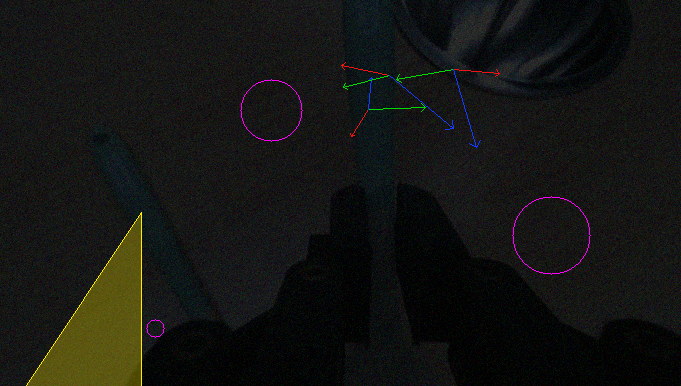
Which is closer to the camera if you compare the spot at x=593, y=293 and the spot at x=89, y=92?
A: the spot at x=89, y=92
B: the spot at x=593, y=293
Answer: B
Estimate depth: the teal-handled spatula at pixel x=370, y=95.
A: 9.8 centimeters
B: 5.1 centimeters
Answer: A
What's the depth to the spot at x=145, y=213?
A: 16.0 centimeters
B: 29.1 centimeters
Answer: A
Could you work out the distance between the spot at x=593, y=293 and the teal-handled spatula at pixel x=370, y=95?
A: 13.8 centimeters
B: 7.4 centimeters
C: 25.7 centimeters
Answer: A
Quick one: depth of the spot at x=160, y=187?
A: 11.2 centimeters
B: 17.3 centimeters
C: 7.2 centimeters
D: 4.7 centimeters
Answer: B
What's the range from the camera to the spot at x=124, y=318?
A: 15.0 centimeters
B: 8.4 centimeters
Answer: A
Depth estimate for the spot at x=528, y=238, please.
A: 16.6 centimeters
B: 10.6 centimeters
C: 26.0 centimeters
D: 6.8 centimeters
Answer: A
